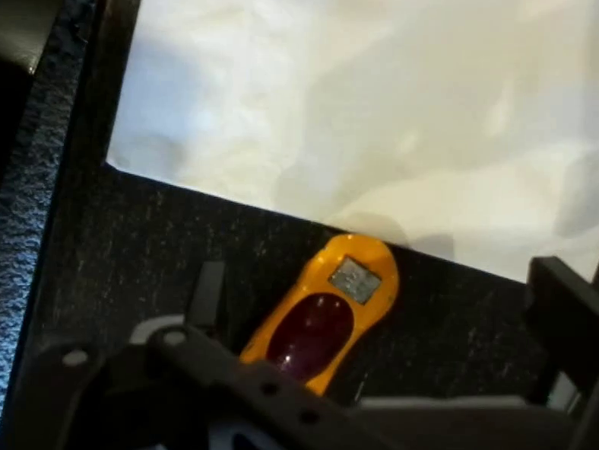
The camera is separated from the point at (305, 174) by 18.0 centimetres.
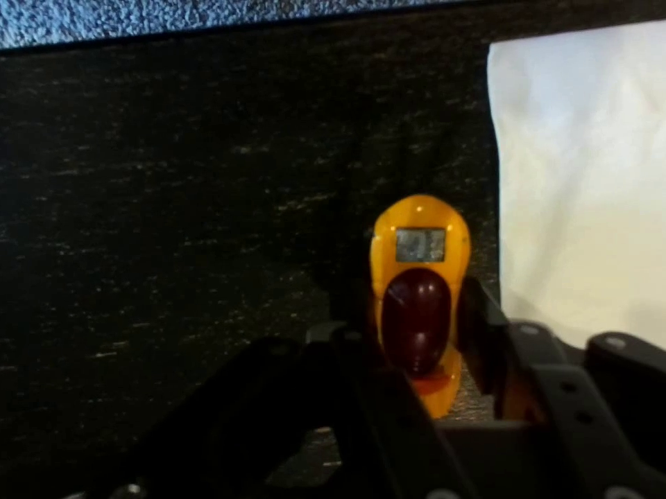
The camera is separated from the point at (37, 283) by 18.5 centimetres.
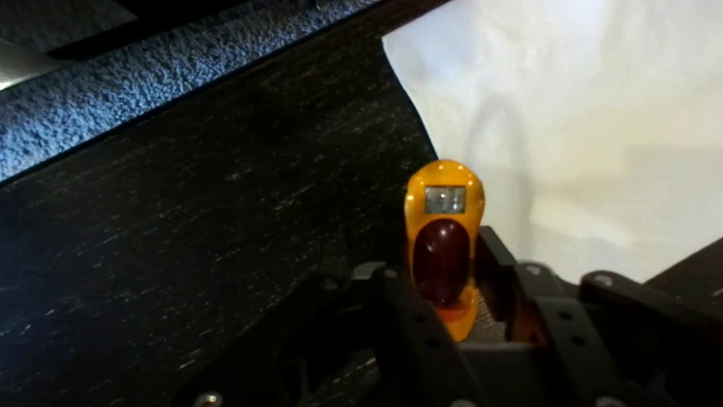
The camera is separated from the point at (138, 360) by 19.7 centimetres.
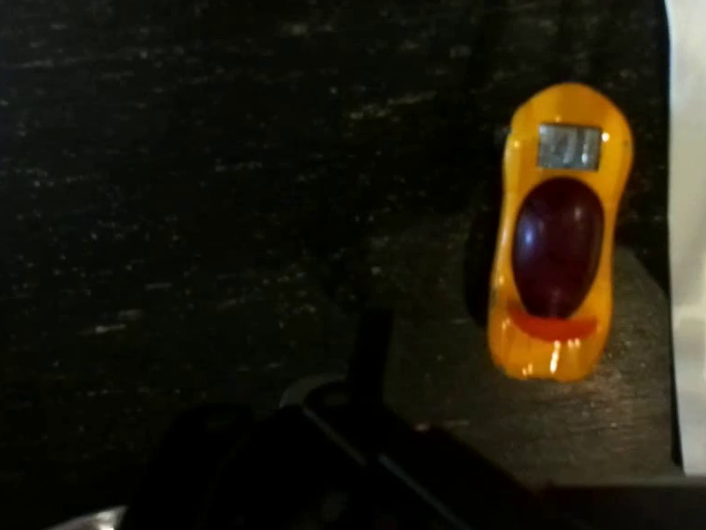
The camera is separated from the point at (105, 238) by 18.3 centimetres.
